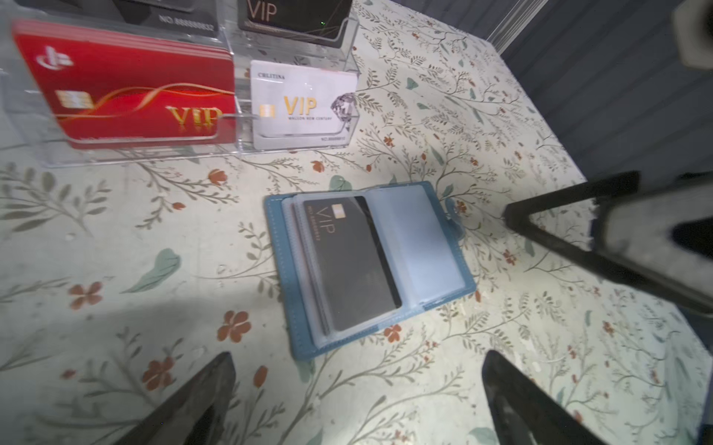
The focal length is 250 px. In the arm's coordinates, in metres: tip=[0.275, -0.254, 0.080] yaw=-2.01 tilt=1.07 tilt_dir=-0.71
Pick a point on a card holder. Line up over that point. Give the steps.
Card holder: at (372, 264)
Spot straight below the gripper: (303, 374)
Gap right in the picture ~ 0.041 m
Gap up in the picture ~ 0.066 m
Picture right, in the arm's axes = (cos(yaw), sin(yaw)) = (cos(-2.01), sin(-2.01)) = (-0.425, -0.905)
Picture up, in the arm's axes = (-sin(yaw), cos(yaw)) = (0.905, -0.425)
Move = gap right * picture right + gap up * picture up = 0.041 * (-0.425, -0.905) + 0.066 * (0.905, -0.425) = (0.042, -0.065) m
Target = tip + move = (0.275, -0.254) + (0.042, -0.065) = (0.317, -0.319) m
Length of the move = sqrt(0.042**2 + (-0.065)**2) = 0.077 m
Already lined up (within 0.02 m)? 0.077 >= 0.02, so no
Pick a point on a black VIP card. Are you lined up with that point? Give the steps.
Black VIP card: at (357, 280)
Spot straight below the gripper: (303, 374)
Gap right in the picture ~ 0.028 m
Gap up in the picture ~ 0.053 m
Picture right, in the arm's axes = (cos(yaw), sin(yaw)) = (cos(-2.01), sin(-2.01)) = (-0.425, -0.905)
Picture up, in the arm's axes = (-sin(yaw), cos(yaw)) = (0.905, -0.425)
Move = gap right * picture right + gap up * picture up = 0.028 * (-0.425, -0.905) + 0.053 * (0.905, -0.425) = (0.036, -0.048) m
Target = tip + move = (0.275, -0.254) + (0.036, -0.048) = (0.311, -0.302) m
Length of the move = sqrt(0.036**2 + (-0.048)**2) = 0.060 m
Lined up (within 0.02 m)? 0.060 >= 0.02, so no
